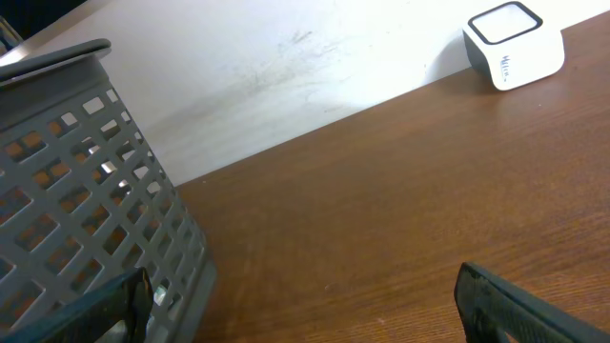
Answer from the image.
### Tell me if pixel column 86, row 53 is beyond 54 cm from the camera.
No.

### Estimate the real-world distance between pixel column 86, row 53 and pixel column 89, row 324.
Approximately 27.4 cm.

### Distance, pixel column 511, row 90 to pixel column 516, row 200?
Approximately 23.0 cm.

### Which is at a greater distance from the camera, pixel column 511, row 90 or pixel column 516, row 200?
Pixel column 511, row 90.

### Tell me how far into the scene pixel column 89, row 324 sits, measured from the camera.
Approximately 6.8 cm.

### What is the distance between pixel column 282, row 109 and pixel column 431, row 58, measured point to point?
Approximately 29.3 cm.

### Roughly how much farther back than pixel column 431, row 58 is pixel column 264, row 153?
Approximately 9.3 cm.

